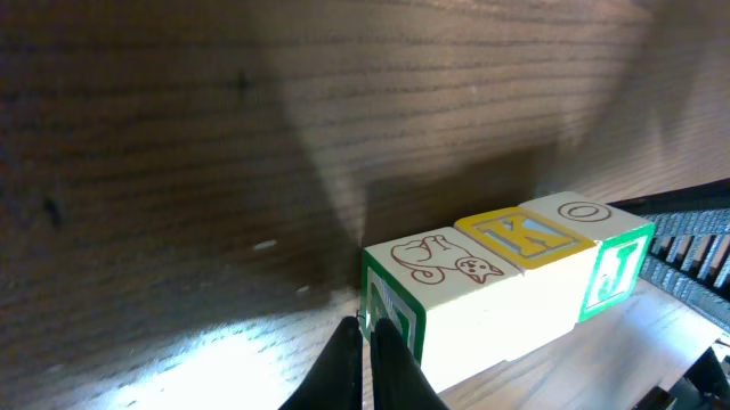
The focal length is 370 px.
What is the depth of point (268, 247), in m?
0.086
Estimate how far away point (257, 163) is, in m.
0.078
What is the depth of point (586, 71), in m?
0.134
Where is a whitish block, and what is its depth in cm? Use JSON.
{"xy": [619, 231], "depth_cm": 11.2}
